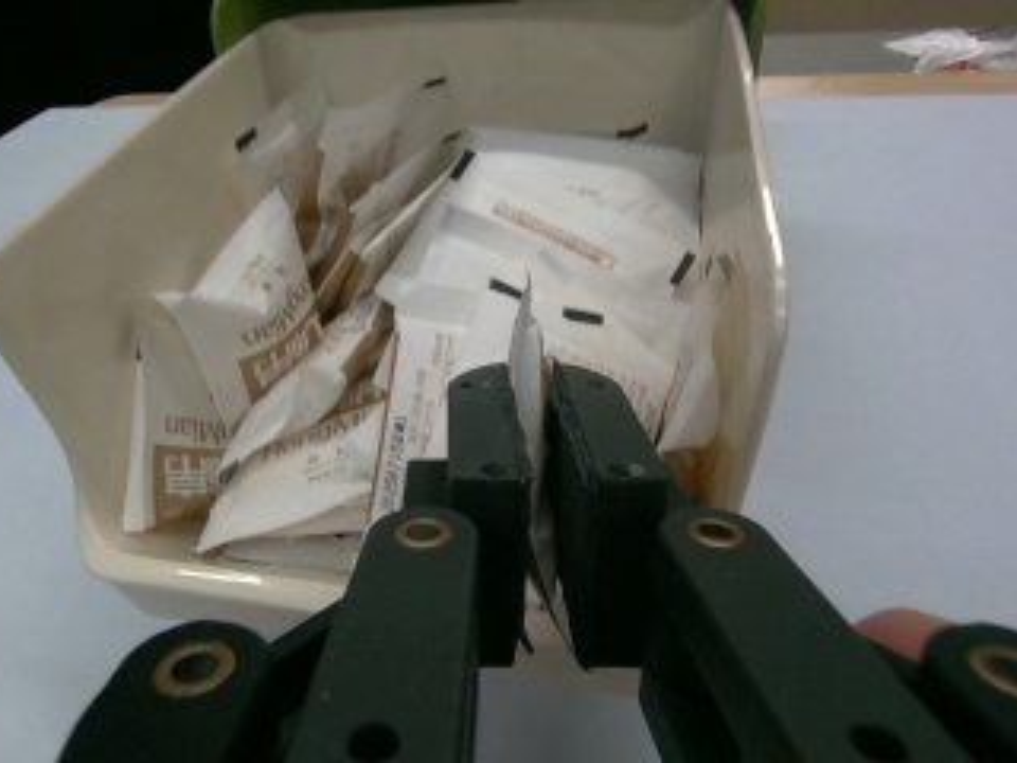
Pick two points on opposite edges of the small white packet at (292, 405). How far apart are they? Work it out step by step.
Actual span ≈ 6.1 cm
Endpoints: (223, 478), (386, 308)
Span in pixels = √((386 - 223)² + (478 - 308)²) = 236 px
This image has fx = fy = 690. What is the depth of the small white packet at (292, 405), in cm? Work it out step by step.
Distance from the camera = focal length · actual span / span in pixels = 690 · 6.1 / 236 = 17.8 cm
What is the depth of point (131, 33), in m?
1.287
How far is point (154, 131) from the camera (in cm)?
16.0
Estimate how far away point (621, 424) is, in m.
0.087
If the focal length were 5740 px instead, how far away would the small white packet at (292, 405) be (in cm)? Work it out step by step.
Distance from the camera = focal length · actual span / span in pixels = 5740 · 6.1 / 236 = 148.4 cm
